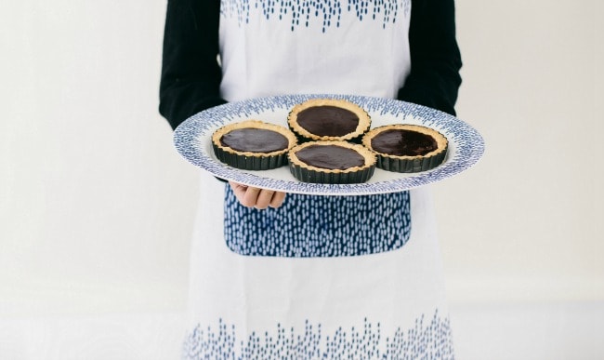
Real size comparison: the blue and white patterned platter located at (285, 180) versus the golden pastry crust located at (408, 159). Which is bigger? The blue and white patterned platter
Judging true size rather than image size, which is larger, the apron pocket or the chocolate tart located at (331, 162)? The apron pocket
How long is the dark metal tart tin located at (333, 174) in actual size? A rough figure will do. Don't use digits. Ten centimetres
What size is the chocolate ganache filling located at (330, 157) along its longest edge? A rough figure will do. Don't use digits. Eight centimetres
